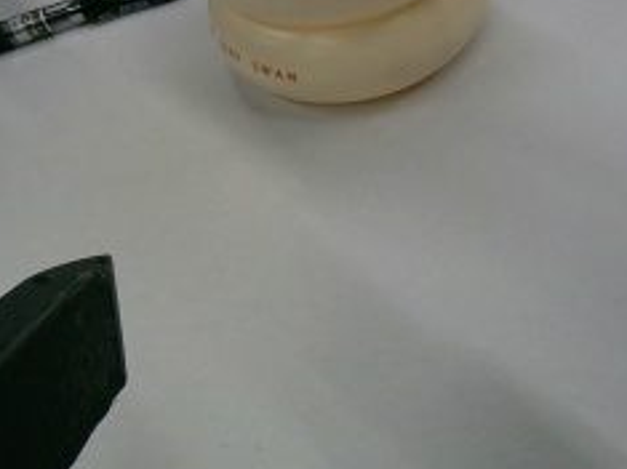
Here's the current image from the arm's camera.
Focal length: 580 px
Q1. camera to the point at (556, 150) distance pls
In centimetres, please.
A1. 17.8

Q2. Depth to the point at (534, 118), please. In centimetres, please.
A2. 18.7

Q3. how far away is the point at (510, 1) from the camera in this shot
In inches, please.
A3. 8.8

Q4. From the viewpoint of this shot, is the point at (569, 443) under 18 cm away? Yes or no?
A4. yes

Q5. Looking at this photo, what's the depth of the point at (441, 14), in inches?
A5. 7.1

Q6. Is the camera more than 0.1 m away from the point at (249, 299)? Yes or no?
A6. yes

